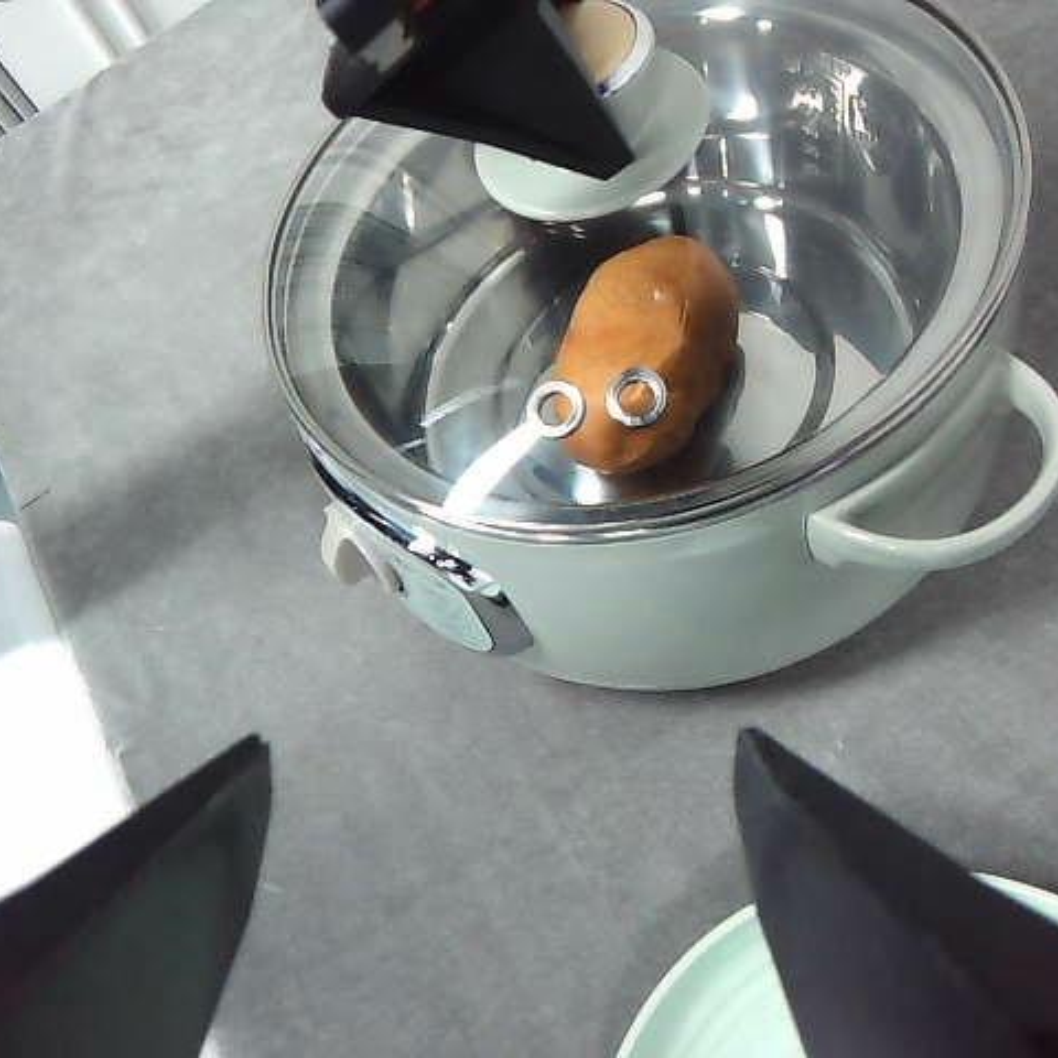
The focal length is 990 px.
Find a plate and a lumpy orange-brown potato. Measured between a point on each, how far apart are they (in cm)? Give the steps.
Plate: at (717, 1003), depth ≈ 31.5 cm
Lumpy orange-brown potato: at (660, 307), depth ≈ 33.9 cm
Offset across the image ≈ 22.5 cm
Depth offset = 33.9 - 31.5 = 2.4 cm
Straight-line distance = √(offset across the image² + depth offset²) = √(22.5² + 2.4²) = 22.6 cm
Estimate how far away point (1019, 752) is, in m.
0.34
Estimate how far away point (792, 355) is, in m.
0.40
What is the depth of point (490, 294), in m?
0.43
